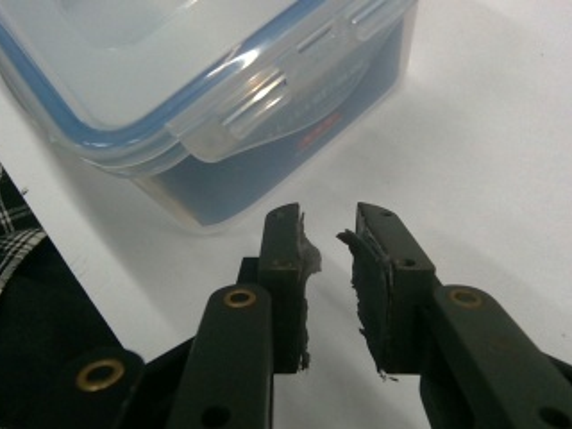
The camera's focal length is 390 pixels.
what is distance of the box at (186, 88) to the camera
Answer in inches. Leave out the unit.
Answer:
3.5
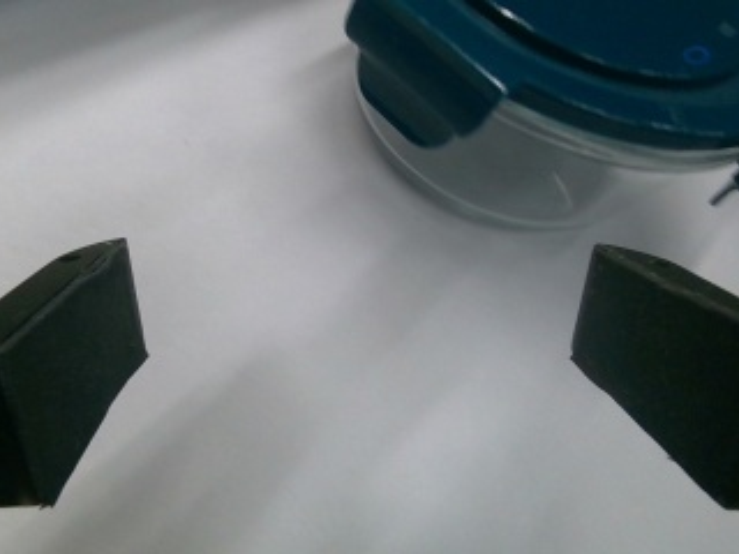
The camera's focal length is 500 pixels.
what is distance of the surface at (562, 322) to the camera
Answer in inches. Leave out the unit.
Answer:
7.0
